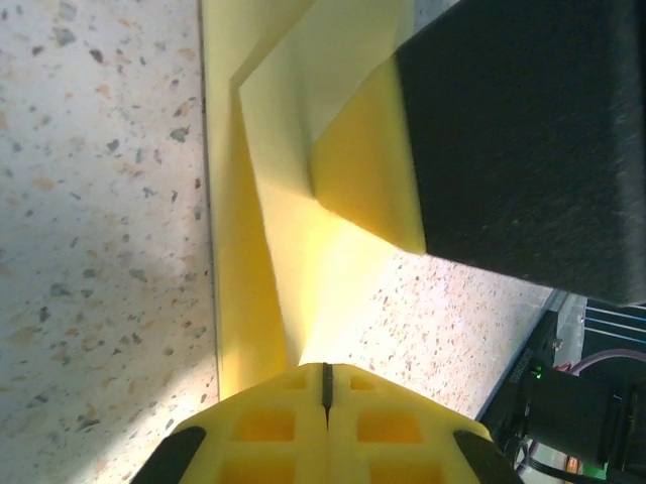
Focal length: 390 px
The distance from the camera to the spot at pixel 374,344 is 163 mm.
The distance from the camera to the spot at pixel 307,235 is 122 mm.
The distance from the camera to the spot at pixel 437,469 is 57 mm.
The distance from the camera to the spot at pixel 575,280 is 62 mm.
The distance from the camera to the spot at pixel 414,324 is 187 mm.
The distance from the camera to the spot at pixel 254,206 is 106 mm.
